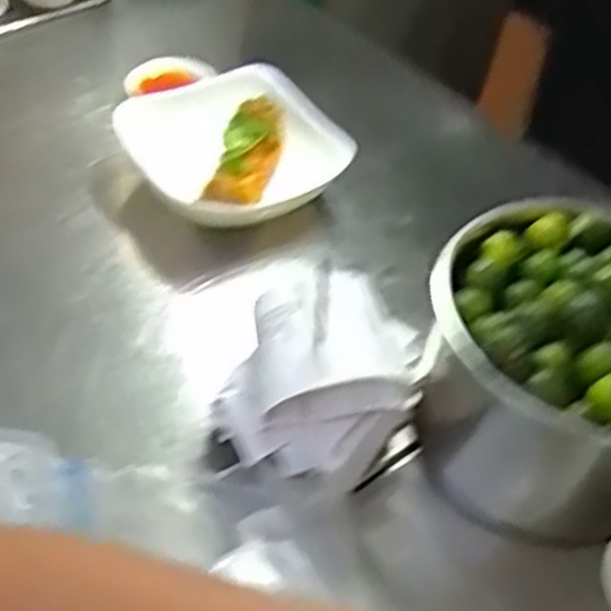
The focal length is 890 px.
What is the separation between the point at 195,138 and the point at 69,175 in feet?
0.35

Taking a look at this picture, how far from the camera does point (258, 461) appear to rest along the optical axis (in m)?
0.48

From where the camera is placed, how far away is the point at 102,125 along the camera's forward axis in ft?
2.43

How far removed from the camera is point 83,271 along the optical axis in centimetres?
62.0

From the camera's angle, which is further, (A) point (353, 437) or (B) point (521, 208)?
(B) point (521, 208)

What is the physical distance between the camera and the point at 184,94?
725 millimetres

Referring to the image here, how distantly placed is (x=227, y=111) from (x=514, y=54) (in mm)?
1240

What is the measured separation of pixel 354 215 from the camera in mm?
700

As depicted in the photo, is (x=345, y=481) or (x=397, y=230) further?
(x=397, y=230)

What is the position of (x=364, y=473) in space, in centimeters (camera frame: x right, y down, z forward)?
(3.5, 10.0, 52.7)

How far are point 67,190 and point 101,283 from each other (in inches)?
5.02

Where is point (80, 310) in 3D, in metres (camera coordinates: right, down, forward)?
(-0.151, 0.004, 0.590)

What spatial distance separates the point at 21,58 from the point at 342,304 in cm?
52.3

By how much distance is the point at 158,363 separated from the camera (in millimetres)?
574

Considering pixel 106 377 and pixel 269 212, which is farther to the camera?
pixel 269 212

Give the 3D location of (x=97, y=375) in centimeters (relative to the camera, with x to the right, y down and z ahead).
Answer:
(-13.2, 4.4, 55.5)

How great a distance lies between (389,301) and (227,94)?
227mm

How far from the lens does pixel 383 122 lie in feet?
3.05

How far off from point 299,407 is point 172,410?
4.29 inches

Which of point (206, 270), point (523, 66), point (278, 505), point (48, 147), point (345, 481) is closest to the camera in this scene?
point (278, 505)

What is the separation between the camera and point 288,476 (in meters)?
0.47

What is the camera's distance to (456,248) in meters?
0.51

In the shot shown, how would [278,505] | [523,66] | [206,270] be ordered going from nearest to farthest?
[278,505] < [206,270] < [523,66]
